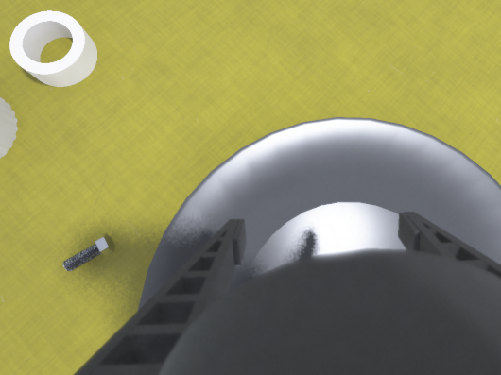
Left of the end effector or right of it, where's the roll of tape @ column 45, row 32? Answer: Left
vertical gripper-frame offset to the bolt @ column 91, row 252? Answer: Down by 4.6 cm
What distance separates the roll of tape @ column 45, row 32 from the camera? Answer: 23.9 cm
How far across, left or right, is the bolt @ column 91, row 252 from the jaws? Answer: Left by 13.8 cm
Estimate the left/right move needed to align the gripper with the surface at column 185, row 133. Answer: Left by 8.8 cm
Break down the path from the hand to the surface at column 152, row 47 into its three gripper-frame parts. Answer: Left by 11.7 cm, then up by 8.1 cm, then forward by 14.0 cm
